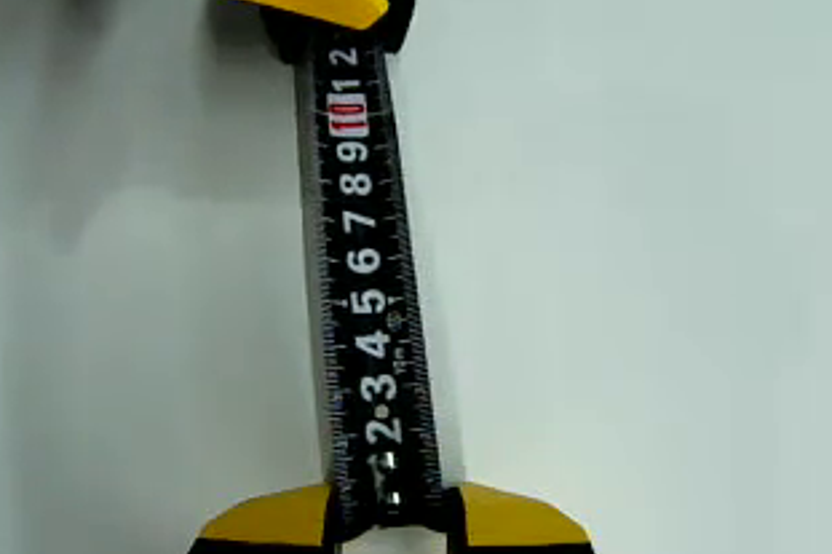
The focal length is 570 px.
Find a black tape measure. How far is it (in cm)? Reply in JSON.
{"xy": [383, 461], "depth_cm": 10.7}
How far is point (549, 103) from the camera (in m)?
0.169
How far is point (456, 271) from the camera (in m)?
0.152
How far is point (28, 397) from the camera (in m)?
0.139
